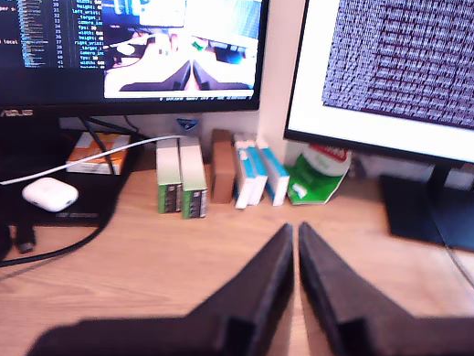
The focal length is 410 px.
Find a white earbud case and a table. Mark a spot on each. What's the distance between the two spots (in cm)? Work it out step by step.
White earbud case: pixel (49, 192), depth ~ 54.3 cm
Table: pixel (164, 259), depth ~ 51.0 cm
Difference in the image plane ~ 17.8 cm
Depth difference = 54.3 - 51.0 = 3.3 cm
Distance = sqrt(difference in the image plane**2 + depth difference**2) = sqrt(17.8**2 + 3.3**2) = 18.1 cm
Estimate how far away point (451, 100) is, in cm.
56.4
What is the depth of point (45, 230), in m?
0.527
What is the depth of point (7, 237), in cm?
48.6
